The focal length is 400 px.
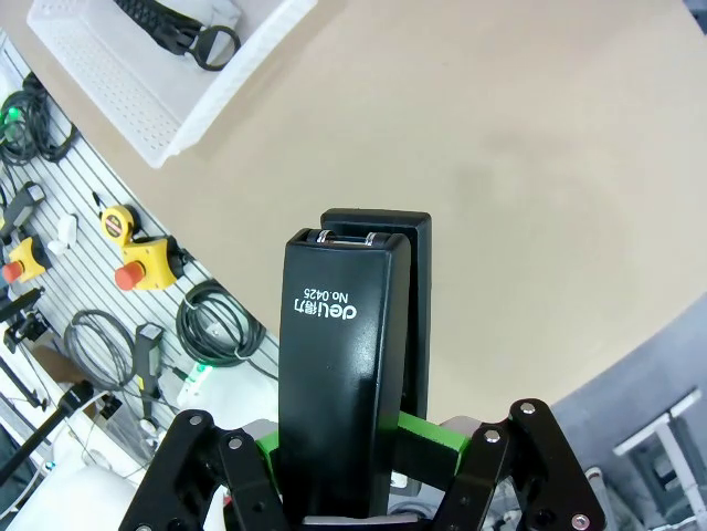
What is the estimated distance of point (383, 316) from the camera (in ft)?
0.28

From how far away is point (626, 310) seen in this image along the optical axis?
1.213 ft

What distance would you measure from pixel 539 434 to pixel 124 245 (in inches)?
25.30

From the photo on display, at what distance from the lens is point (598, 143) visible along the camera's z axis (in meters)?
0.31

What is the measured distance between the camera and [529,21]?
281 mm

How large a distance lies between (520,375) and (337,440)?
1.308 ft

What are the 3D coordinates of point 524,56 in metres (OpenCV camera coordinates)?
(0.150, -0.191, 0.296)

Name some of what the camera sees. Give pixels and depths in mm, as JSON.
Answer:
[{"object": "black stapler", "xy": [345, 387], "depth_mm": 89}]

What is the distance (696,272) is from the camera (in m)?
0.33

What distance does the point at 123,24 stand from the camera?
0.34 metres

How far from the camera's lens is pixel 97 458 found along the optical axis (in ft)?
2.58

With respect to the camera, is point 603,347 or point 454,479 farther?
point 603,347

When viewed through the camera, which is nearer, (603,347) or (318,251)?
(318,251)

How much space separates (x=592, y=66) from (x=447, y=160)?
0.17 m

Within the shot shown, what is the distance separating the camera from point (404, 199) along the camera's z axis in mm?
373

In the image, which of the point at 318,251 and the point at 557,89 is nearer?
the point at 318,251

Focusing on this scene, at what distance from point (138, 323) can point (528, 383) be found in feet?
2.21

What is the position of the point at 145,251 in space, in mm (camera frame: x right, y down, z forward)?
(-319, -33, 555)
